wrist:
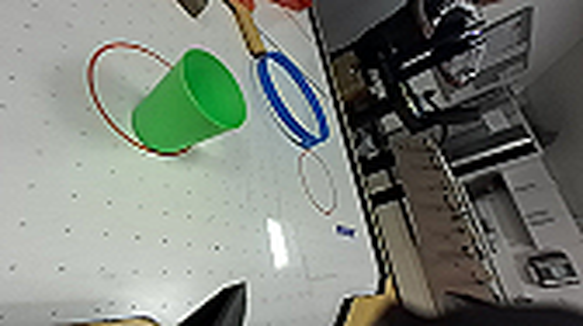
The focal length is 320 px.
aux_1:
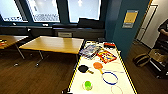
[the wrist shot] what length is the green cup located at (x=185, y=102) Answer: 0.099 m
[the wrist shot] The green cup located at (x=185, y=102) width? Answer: 0.058 m
